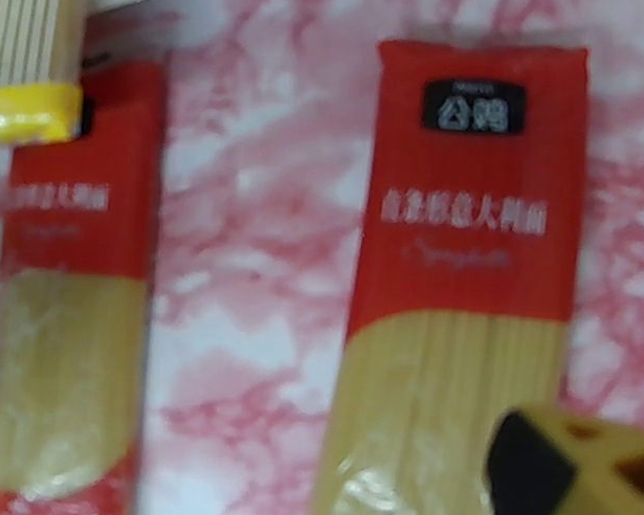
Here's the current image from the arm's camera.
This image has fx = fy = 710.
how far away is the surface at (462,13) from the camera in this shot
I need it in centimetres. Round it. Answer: The distance from the camera to the surface at (462,13) is 29 centimetres.
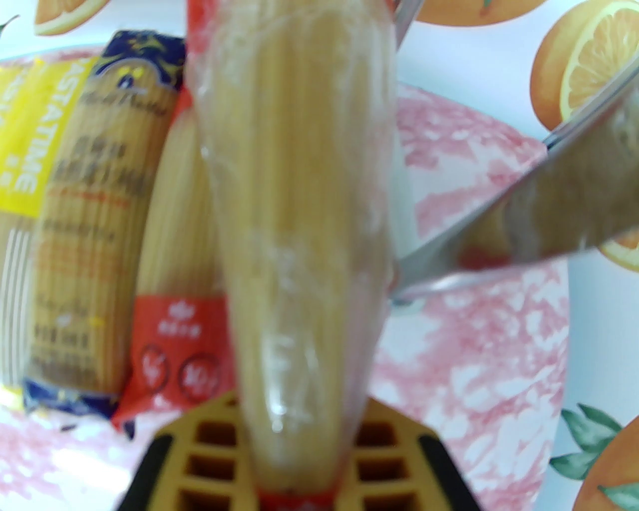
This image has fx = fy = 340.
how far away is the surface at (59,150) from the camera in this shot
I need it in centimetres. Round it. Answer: The distance from the camera to the surface at (59,150) is 16 centimetres.
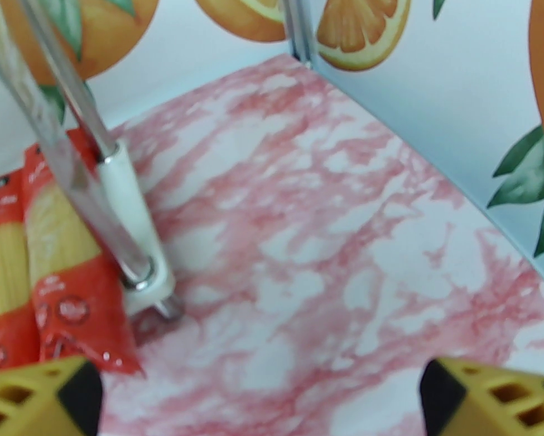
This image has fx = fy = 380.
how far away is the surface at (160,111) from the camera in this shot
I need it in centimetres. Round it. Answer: The distance from the camera to the surface at (160,111) is 50 centimetres.
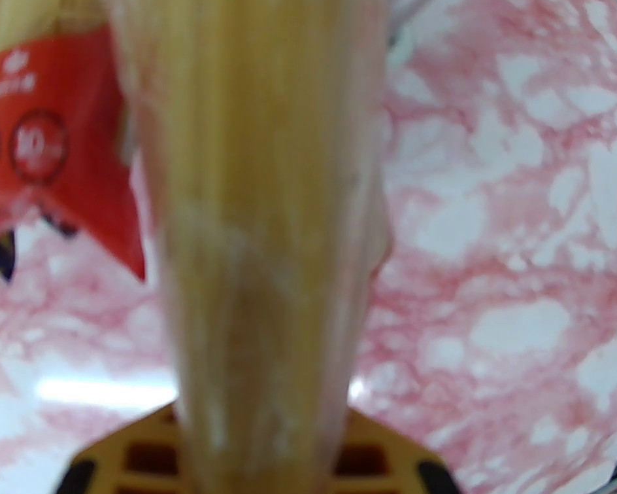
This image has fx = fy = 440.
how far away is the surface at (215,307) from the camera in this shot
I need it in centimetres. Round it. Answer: The distance from the camera to the surface at (215,307) is 5 centimetres.
